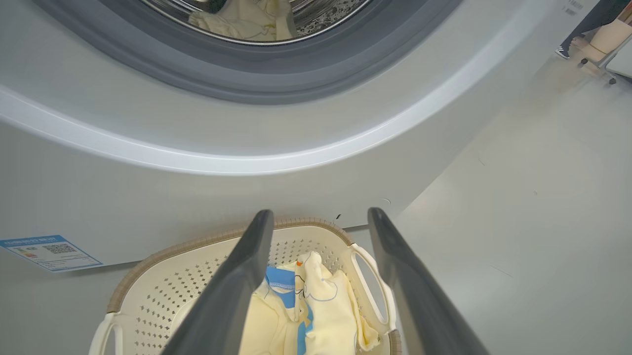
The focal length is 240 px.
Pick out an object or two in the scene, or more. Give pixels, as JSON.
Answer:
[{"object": "blue label", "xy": [47, 252]}, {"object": "clothes", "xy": [320, 295]}, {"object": "pale garment", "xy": [241, 19]}]

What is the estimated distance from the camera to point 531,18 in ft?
0.584

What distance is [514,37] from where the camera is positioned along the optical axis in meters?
0.188
